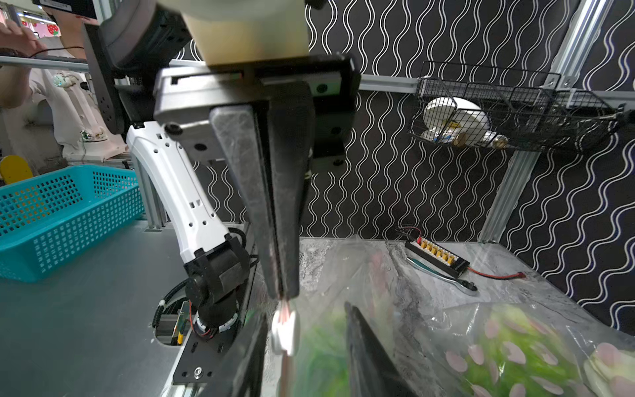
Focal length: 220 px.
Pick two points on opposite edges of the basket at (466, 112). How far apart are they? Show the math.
Actual size ~ 19.0 cm
Edge pixels: (512, 148), (521, 69)
Apparent size = sqrt((521 - 512)**2 + (148 - 69)**2) = 80 px
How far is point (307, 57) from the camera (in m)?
0.11
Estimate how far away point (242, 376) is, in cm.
6.3
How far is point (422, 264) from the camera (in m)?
0.55
